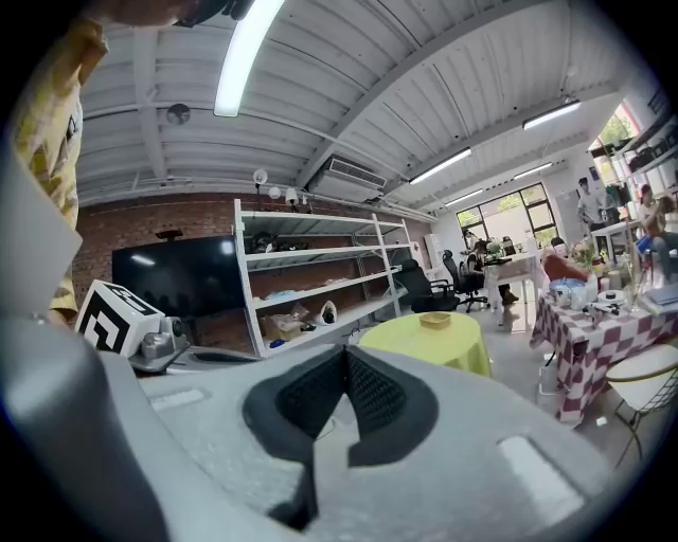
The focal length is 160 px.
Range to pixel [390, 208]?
3.83 meters
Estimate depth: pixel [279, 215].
1.58 meters
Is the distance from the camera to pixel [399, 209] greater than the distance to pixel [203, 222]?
yes
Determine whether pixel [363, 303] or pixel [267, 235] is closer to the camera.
pixel [267, 235]
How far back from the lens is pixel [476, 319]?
1.97 meters
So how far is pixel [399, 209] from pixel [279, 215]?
3.48 meters
